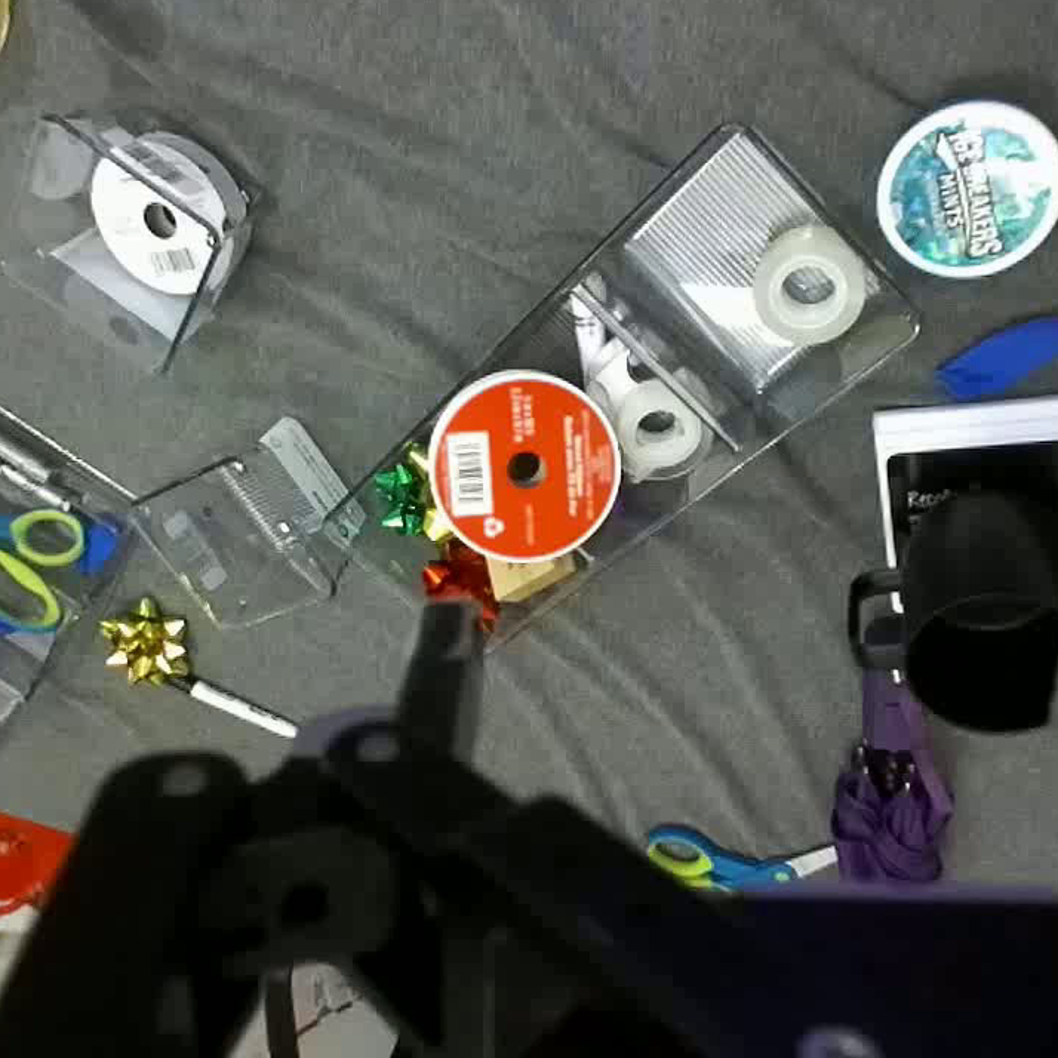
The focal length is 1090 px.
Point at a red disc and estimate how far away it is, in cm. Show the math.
Location: (522, 452)
Opposite edges: (431, 466), (620, 466)
Apparent size = 620 - 431 = 189 px
Actual size ~ 9.9 cm
Distance from the camera = focal length * actual size / apparent size = 1090 * 9.9 / 189 = 57.1 cm
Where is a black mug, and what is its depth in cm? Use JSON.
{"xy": [983, 581], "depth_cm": 48.6}
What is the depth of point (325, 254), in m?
0.604
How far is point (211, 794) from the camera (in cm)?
10.4
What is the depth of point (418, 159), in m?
0.560
